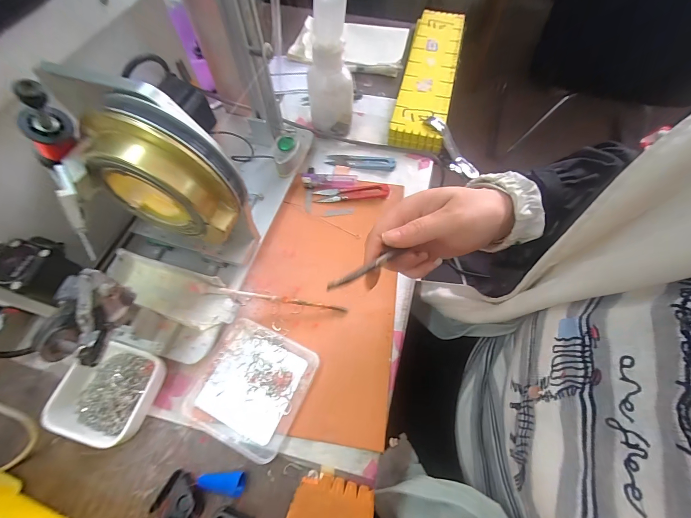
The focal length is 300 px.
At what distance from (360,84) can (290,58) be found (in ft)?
0.477

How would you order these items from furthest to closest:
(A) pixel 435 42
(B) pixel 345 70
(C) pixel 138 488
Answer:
(A) pixel 435 42 → (B) pixel 345 70 → (C) pixel 138 488

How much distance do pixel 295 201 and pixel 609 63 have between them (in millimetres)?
1237

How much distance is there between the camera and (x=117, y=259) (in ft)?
1.051

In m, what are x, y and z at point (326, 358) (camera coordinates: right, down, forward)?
(-0.020, 0.105, 0.318)

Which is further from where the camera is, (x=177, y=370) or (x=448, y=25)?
(x=448, y=25)

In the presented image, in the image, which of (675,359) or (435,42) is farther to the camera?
(435,42)

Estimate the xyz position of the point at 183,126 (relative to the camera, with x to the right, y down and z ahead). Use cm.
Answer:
(-10.8, -8.9, 20.3)

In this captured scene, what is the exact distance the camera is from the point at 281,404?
29.7cm

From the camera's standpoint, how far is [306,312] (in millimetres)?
342

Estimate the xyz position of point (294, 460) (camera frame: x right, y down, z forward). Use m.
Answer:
(-0.047, 0.188, 0.281)

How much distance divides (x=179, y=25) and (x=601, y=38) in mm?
1178

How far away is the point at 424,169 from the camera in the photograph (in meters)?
0.442

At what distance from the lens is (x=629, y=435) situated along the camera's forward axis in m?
0.170

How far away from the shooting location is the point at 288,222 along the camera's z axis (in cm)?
39.6

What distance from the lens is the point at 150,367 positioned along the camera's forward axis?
303mm

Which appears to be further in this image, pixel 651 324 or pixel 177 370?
pixel 177 370

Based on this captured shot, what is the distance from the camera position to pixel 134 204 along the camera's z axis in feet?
0.833

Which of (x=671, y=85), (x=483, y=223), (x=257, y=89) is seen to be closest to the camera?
(x=483, y=223)

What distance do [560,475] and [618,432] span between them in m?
0.042

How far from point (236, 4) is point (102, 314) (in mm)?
303

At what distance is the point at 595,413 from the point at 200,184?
305 millimetres

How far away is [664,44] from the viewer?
36.49 inches
